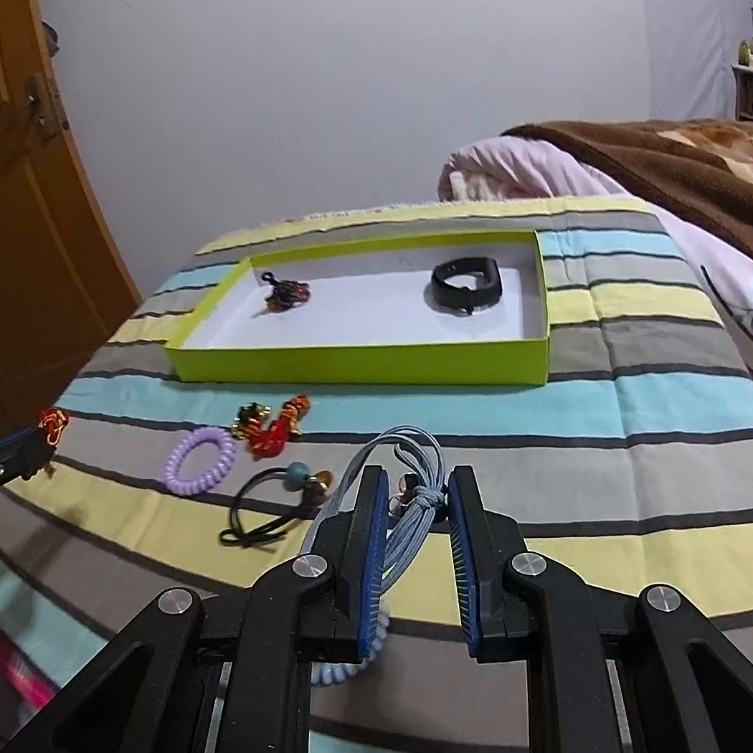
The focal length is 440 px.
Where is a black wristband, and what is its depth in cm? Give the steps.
Location: (454, 297)
Endpoints: (432, 292), (500, 278)
Span in pixels = sqrt((500 - 432)^2 + (292 - 278)^2) = 69 px
Actual span: about 5.2 cm
Distance from the camera = focal length * actual span / span in pixels = 440 * 5.2 / 69 = 33.2 cm
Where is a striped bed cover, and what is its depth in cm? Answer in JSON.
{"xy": [637, 469], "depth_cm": 19.9}
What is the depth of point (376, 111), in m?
1.220
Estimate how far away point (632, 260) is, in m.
0.341
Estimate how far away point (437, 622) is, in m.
0.163
